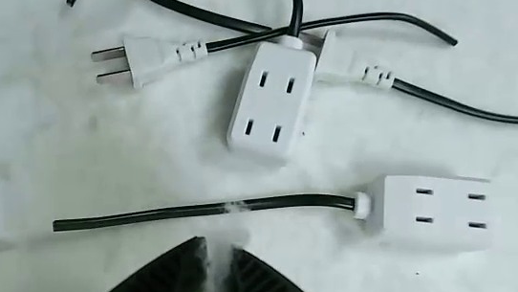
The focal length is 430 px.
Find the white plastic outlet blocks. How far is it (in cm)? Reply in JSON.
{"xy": [270, 100], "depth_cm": 18.2}
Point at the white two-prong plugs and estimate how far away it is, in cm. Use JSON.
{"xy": [146, 60], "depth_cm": 20.0}
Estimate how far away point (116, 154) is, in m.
0.20
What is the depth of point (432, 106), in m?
0.21
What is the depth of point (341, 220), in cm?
19.5
